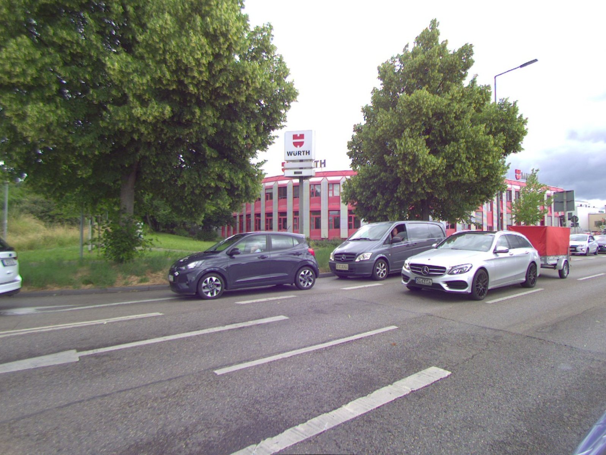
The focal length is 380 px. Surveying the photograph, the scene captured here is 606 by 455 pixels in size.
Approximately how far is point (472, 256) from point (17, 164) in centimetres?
1235

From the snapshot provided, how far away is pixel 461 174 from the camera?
16696mm

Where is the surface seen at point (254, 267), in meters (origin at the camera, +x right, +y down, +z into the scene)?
(-1.12, 0.90, 8.87)

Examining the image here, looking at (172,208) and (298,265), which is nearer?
(298,265)

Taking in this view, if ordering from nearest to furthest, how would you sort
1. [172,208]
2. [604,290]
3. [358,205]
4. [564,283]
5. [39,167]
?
[604,290] < [564,283] < [39,167] < [172,208] < [358,205]

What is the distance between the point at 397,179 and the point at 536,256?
9.28 meters

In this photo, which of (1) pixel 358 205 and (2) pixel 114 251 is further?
(1) pixel 358 205

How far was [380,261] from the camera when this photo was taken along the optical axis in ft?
37.2

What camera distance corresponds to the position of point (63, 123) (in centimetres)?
990

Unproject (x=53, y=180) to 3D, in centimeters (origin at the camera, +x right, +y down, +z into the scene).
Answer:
(-750, -136, 1160)

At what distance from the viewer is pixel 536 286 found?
9549 mm

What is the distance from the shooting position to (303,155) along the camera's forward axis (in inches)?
1060

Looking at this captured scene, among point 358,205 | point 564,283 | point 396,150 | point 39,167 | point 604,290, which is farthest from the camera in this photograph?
point 358,205

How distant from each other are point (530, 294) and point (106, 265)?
1141cm

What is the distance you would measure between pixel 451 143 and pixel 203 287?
13.2 metres

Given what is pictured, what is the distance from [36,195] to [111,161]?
9.04ft

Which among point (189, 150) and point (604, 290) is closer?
point (604, 290)

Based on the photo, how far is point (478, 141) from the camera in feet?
55.1

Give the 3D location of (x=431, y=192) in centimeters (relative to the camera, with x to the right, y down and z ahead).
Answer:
(706, -184, 2040)

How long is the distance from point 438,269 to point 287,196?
114 ft

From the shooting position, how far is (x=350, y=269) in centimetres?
1157

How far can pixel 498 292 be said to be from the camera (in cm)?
851

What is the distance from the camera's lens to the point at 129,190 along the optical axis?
40.6 ft
